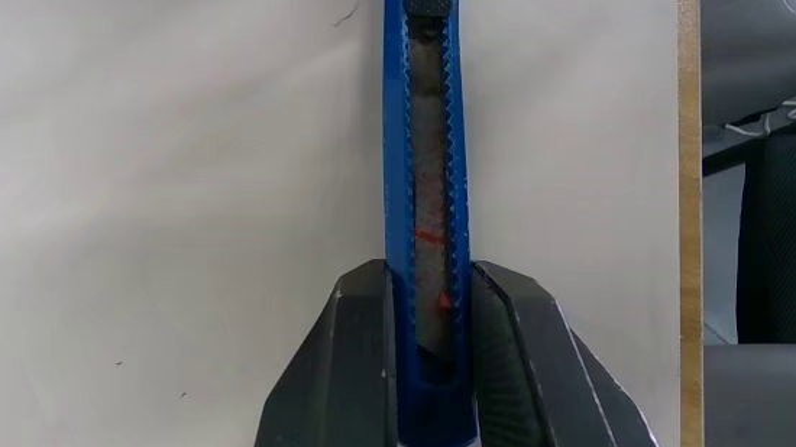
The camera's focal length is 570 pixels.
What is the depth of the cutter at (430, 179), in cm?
10.3
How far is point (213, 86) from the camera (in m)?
0.11
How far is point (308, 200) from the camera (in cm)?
10.9
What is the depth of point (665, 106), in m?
0.12
